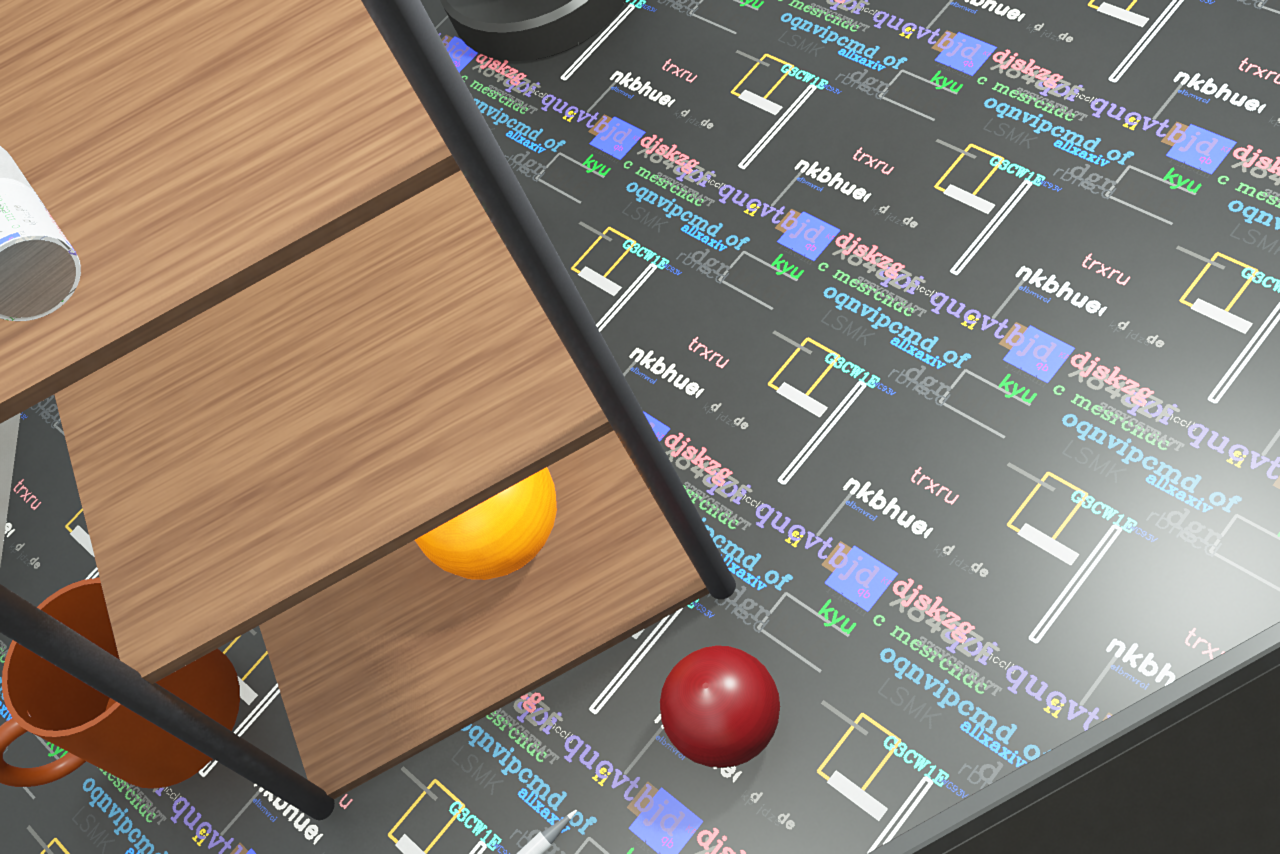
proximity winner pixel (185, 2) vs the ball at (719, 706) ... Pixel (185, 2)
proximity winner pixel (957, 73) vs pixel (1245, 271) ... Pixel (1245, 271)
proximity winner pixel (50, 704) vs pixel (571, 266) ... Pixel (50, 704)
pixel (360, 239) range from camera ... 70 cm
